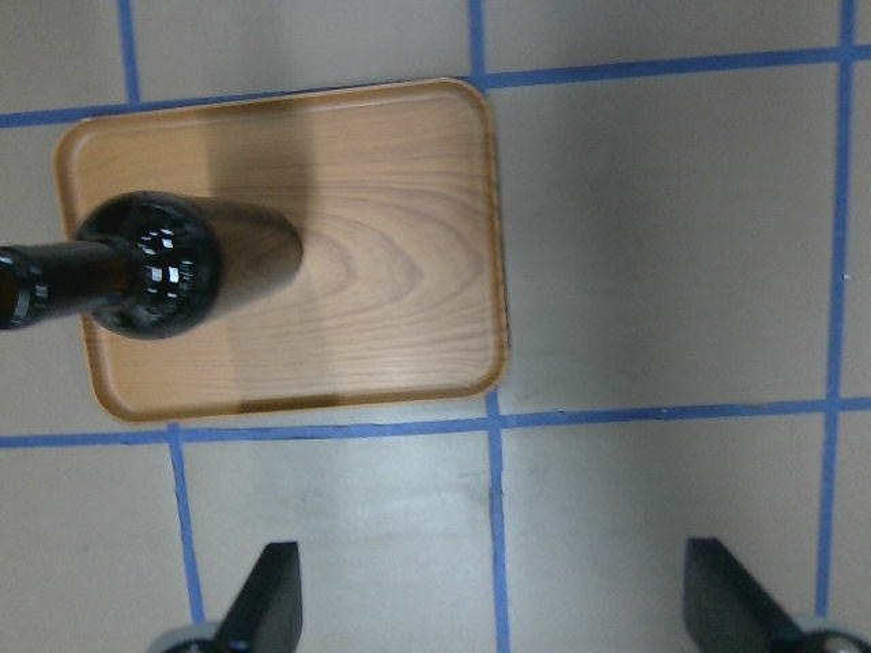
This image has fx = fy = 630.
Give the depth of the wooden tray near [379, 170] relative to the camera. Measure in millimetres.
440 mm
The wooden tray on the left side of the tool? (yes/no)
yes
What's the end-effector-frame vertical offset between the gripper's line and the wooden tray, in millimetres?
138 mm up
